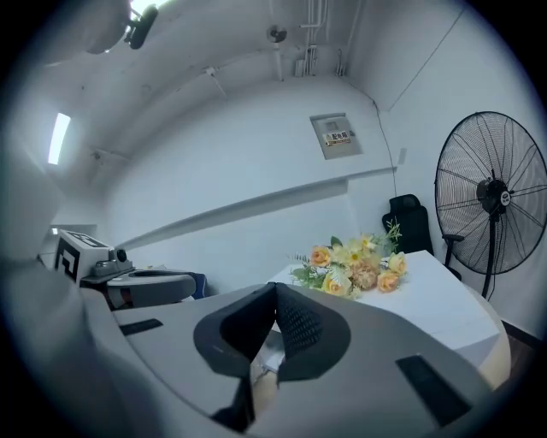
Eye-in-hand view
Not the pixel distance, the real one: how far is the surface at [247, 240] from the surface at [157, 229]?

about 1.30 m

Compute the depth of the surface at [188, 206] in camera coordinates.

about 1.33 m

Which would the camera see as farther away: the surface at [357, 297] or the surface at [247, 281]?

the surface at [247, 281]

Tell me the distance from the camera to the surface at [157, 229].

about 1.38 m

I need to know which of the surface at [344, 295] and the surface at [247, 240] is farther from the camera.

the surface at [247, 240]

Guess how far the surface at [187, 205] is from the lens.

about 1.33 m

